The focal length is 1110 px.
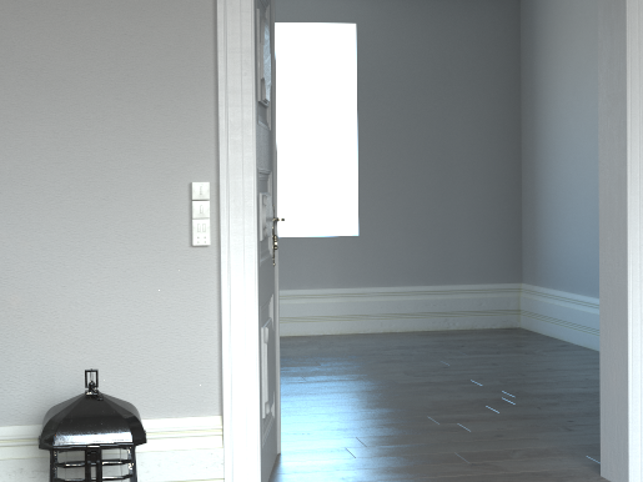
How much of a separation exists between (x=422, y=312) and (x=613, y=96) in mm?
4776

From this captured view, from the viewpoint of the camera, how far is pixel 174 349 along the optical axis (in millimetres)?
3798

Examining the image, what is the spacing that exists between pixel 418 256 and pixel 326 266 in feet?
2.48

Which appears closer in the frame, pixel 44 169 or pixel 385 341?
pixel 44 169

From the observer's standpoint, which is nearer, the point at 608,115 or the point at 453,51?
the point at 608,115

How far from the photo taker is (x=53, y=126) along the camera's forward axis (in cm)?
368

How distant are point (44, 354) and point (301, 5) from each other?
17.7 ft

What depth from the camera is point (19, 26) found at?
11.9 ft

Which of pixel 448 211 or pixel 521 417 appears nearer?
pixel 521 417

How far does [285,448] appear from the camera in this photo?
16.0 ft

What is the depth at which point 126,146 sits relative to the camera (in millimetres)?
3733

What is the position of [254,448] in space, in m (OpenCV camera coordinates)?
(-0.24, 0.72, 3.86)

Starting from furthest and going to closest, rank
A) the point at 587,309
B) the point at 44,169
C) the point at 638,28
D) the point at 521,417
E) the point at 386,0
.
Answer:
the point at 386,0
the point at 587,309
the point at 521,417
the point at 638,28
the point at 44,169

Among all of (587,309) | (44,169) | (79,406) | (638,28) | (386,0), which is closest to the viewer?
(79,406)

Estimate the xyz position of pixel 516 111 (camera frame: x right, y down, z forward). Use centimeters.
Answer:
(157, -104, 899)

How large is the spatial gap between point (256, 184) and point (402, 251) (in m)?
5.09

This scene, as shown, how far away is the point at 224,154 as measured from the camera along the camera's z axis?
12.4ft

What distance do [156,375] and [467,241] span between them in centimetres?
546

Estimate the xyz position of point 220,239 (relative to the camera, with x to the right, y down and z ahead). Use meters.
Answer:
(-0.35, -0.01, 3.79)

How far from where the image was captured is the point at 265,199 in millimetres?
4233

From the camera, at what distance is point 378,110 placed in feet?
28.7

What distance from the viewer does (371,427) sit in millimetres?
5292

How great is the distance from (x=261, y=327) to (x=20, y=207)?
3.41 ft
